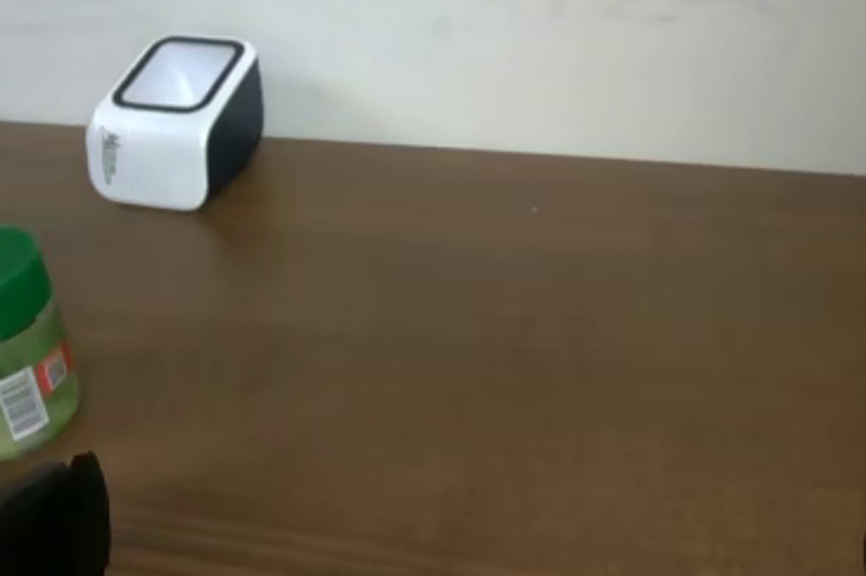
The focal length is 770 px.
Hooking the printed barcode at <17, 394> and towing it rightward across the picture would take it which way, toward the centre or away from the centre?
toward the centre
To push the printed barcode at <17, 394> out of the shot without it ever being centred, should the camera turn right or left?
right
